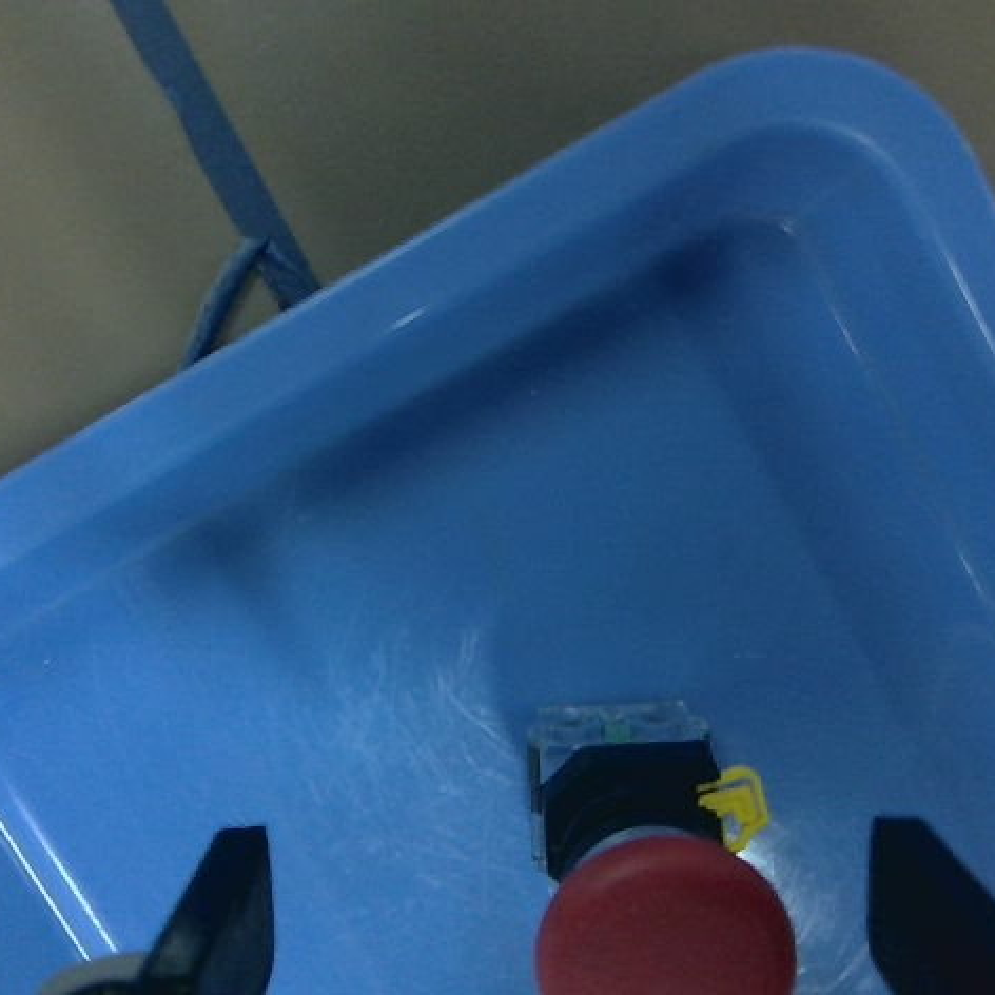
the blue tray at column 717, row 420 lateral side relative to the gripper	right
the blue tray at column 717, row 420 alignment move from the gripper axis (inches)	right 1, up 3
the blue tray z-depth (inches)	8
